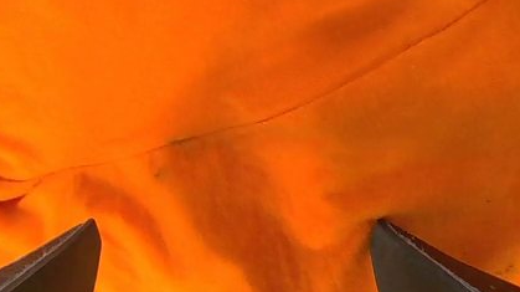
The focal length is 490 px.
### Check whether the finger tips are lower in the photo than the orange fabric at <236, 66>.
Yes.

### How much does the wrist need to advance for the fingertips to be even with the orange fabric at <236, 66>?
Roughly 0.038 meters ahead of the tips.

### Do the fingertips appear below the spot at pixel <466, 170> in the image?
Yes.

